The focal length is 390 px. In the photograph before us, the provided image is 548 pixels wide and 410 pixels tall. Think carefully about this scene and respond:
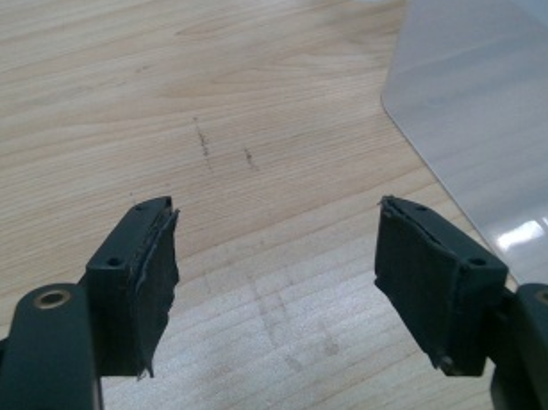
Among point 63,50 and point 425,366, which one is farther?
point 63,50

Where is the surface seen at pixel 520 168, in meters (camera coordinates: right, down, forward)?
(0.091, -0.014, 0.153)

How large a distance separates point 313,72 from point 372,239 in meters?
0.12

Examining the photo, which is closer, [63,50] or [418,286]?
[418,286]

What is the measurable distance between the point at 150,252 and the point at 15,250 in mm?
139

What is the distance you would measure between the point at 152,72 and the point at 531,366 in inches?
9.38

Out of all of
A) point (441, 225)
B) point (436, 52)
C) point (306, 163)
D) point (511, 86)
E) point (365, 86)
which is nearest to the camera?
point (441, 225)

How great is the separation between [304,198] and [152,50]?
15.0cm

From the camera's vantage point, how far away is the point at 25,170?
0.20 meters

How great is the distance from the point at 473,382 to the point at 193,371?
0.10 metres

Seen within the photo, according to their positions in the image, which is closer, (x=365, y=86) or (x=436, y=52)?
(x=436, y=52)

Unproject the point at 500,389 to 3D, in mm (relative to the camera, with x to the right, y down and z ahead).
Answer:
(39, 32, 71)

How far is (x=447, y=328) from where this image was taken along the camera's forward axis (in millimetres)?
78

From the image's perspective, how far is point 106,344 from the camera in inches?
2.80

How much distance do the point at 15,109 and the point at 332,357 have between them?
0.23 metres

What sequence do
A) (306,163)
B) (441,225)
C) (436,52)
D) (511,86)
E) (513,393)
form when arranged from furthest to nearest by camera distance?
1. (306,163)
2. (436,52)
3. (511,86)
4. (441,225)
5. (513,393)

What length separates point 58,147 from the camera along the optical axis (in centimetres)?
20.8

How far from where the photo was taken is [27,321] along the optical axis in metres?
0.06

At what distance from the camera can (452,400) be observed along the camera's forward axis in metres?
0.15

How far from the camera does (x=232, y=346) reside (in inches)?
6.12

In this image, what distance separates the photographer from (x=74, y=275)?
0.556 ft

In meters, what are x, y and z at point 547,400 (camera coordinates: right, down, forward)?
(0.037, 0.026, 0.056)

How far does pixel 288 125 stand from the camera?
0.22 m
